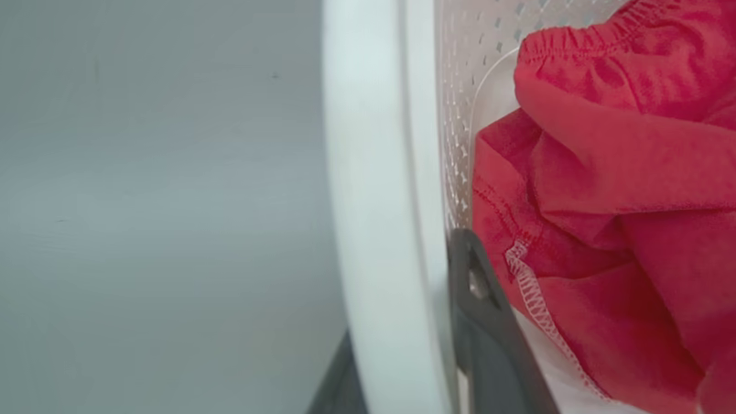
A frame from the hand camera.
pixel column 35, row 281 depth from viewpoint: 0.35 m
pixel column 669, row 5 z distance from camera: 0.17 m
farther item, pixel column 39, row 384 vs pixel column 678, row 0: pixel column 39, row 384
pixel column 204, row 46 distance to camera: 0.37 m
